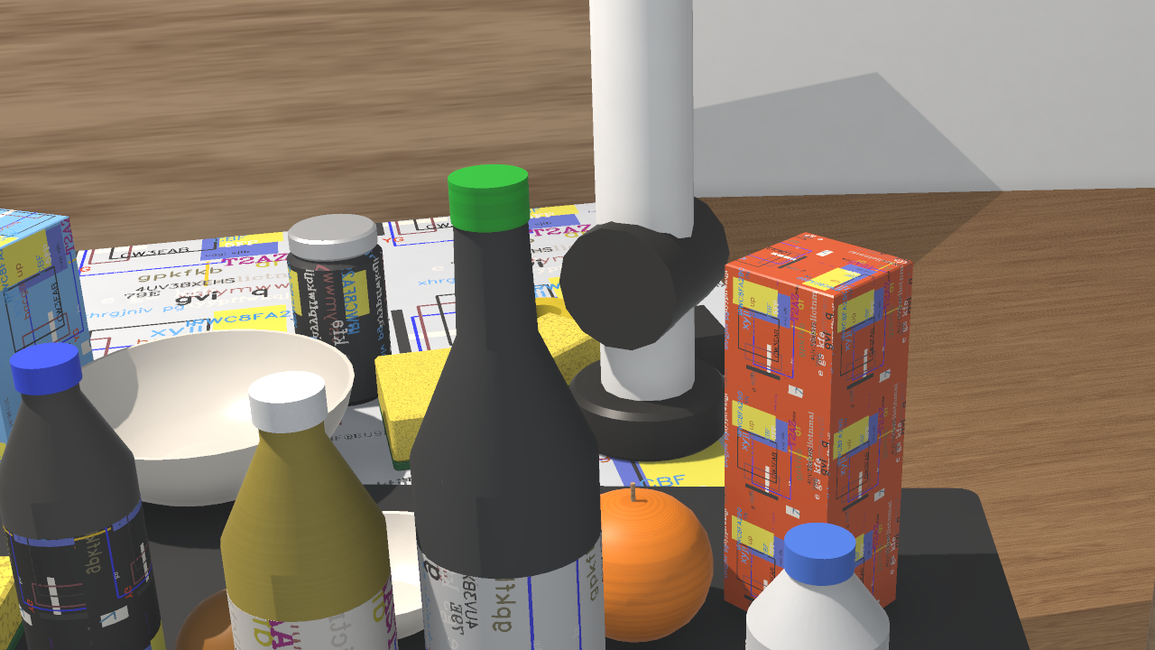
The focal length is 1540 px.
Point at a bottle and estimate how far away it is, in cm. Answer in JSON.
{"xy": [504, 453], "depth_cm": 58.2}
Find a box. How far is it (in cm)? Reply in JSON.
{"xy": [814, 406], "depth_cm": 75.4}
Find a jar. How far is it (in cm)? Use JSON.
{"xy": [341, 292], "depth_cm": 105.5}
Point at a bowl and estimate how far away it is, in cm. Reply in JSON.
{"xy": [202, 404], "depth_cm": 106.2}
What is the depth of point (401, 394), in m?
1.02
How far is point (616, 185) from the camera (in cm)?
95.3
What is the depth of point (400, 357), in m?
1.07
